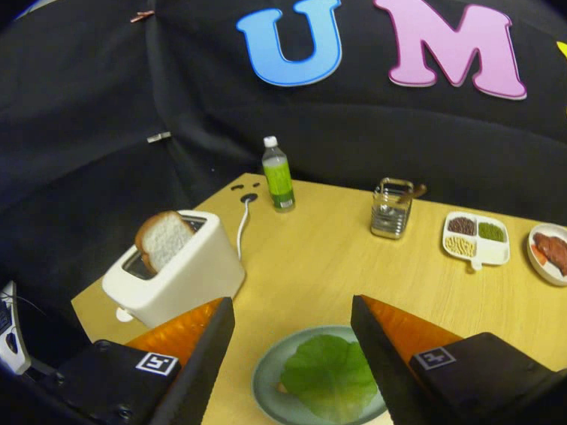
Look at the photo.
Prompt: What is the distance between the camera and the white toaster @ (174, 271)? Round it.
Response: Maybe 27 cm.

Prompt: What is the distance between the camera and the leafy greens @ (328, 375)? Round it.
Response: Maybe 24 cm.

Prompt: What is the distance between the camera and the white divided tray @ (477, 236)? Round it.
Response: Maybe 38 cm.

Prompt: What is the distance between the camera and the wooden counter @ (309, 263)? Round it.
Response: Maybe 46 cm.

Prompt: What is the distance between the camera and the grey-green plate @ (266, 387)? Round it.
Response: Maybe 25 cm.

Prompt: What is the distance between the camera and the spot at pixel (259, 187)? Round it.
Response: Maybe 78 cm.

